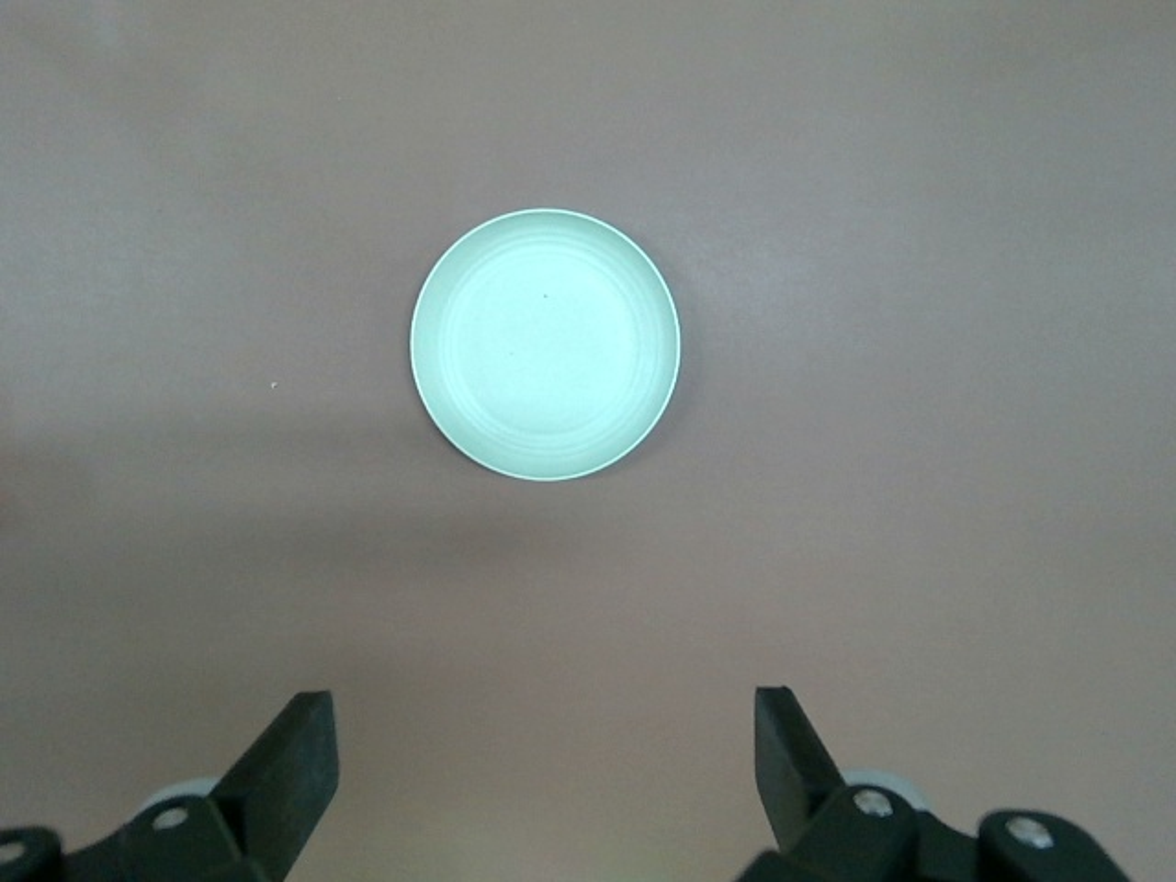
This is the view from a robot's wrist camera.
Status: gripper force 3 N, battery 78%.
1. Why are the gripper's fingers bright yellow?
They aren't yellow; they're black.
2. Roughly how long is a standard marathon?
A standard marathon is about 42.2 kilometres long.
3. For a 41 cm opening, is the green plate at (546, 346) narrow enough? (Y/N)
Y
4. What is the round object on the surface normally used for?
It is normally used for serving or holding food.
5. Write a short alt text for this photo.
A pale mint plate lies on a plain brownish-grey surface, with two dark gripper fingers at the bottom edge.
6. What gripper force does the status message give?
The gripper force is given as 3 N.
